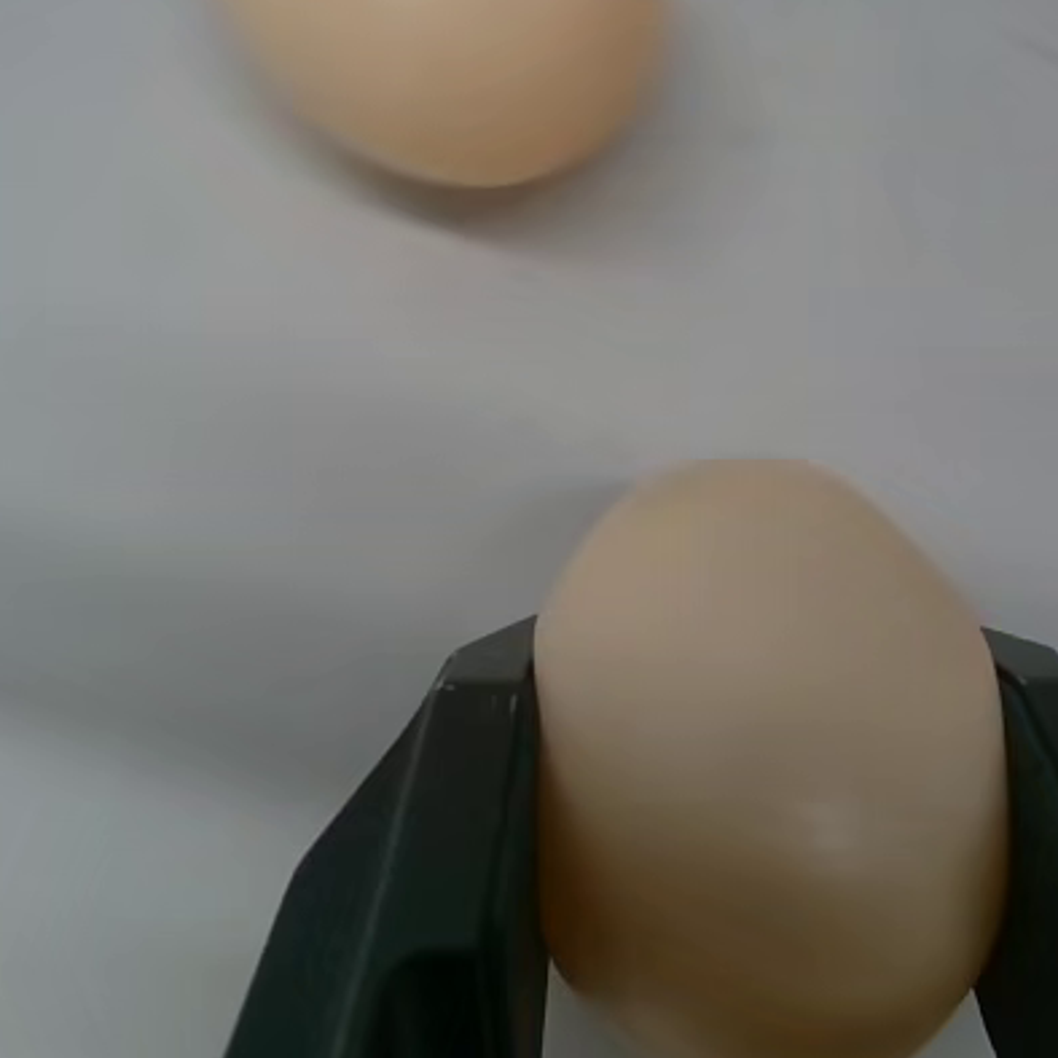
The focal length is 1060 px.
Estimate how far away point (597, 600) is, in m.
0.08
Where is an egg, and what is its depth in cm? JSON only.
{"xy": [460, 63], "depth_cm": 9.1}
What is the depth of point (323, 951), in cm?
6.2
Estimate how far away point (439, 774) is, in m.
0.07
